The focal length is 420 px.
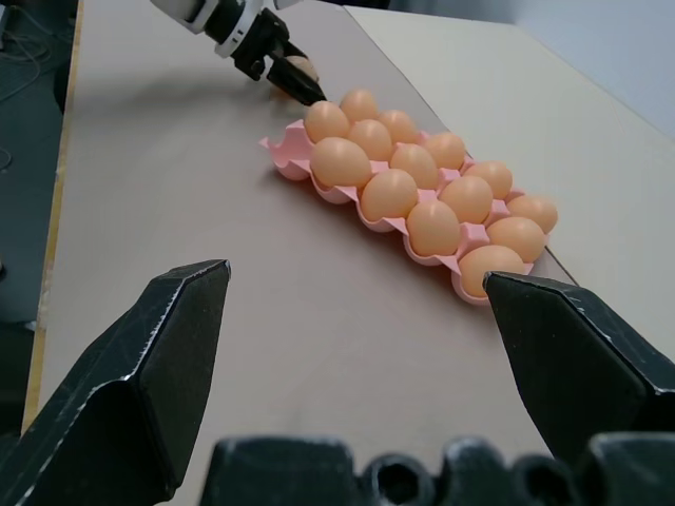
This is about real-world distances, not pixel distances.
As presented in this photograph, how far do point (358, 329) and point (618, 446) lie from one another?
0.22m

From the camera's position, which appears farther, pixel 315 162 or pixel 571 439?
pixel 315 162

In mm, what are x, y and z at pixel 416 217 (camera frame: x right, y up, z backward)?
(59, 24, -296)

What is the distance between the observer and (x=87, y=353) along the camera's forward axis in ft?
0.20

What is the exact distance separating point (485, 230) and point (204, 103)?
0.961 feet

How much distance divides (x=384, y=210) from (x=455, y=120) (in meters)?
0.26

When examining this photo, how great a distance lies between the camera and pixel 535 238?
0.31m

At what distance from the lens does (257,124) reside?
0.41m

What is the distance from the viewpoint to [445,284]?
314mm

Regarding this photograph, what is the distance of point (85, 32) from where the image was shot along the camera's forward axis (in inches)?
18.43

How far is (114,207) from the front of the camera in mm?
295

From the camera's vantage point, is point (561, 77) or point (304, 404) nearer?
point (304, 404)

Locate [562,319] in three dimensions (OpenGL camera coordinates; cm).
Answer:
(4.0, -1.2, -7.3)

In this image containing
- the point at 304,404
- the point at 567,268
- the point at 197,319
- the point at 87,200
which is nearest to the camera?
the point at 197,319

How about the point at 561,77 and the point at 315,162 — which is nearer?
the point at 315,162

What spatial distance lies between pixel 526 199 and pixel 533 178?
125 millimetres

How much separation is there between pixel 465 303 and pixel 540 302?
0.769ft

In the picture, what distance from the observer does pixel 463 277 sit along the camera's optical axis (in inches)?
11.37

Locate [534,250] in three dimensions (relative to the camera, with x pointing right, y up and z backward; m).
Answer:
(0.150, 0.001, -0.308)

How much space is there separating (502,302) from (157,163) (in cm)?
31.2

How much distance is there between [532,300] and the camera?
0.08 meters

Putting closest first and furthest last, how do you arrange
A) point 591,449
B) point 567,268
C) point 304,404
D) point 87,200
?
point 591,449
point 304,404
point 87,200
point 567,268

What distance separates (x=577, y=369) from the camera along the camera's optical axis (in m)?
0.07
